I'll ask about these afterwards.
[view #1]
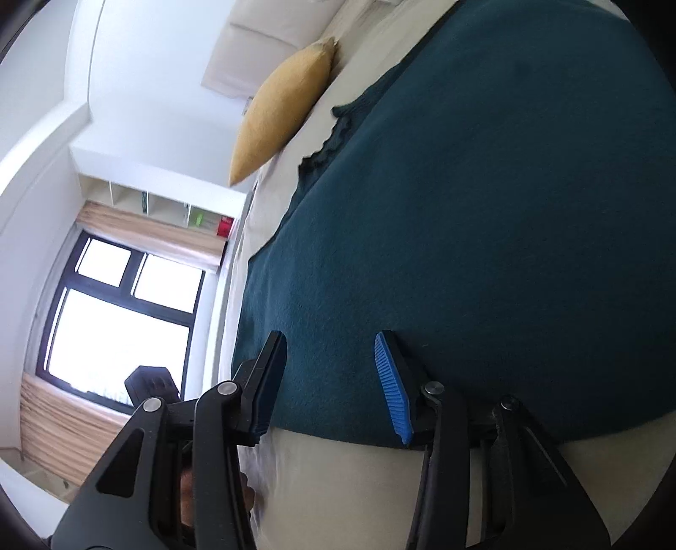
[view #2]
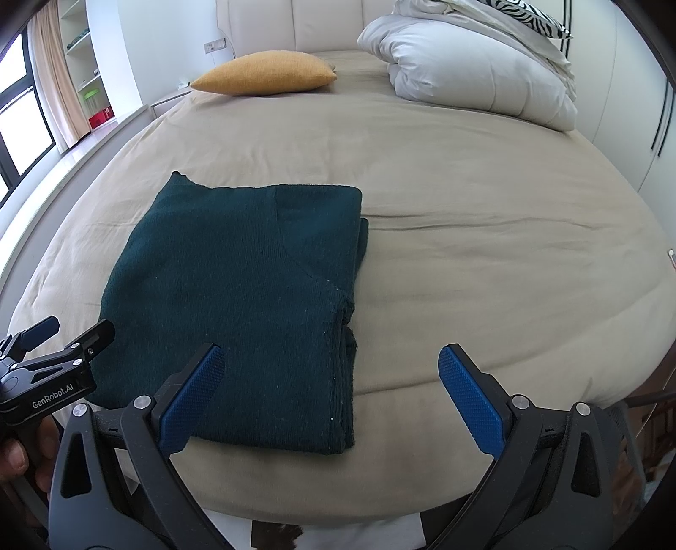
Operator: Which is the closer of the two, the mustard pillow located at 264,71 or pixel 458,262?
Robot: pixel 458,262
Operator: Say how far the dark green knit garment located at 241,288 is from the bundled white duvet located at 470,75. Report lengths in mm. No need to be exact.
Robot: 612
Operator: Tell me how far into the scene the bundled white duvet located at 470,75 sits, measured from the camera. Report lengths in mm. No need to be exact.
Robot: 387
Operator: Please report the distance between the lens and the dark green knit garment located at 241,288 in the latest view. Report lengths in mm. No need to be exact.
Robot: 178
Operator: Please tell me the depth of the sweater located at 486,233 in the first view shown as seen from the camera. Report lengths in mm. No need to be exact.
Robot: 94
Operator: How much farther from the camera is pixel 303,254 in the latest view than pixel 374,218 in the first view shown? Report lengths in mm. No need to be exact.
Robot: 25
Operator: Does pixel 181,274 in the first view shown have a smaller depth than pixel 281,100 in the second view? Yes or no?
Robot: No
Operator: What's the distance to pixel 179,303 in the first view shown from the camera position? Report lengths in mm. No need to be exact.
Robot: 2114
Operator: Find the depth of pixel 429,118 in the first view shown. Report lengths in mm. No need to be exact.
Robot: 137
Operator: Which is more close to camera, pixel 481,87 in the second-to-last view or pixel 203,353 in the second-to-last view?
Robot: pixel 481,87 in the second-to-last view
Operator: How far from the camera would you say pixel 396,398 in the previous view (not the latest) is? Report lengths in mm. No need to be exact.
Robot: 80
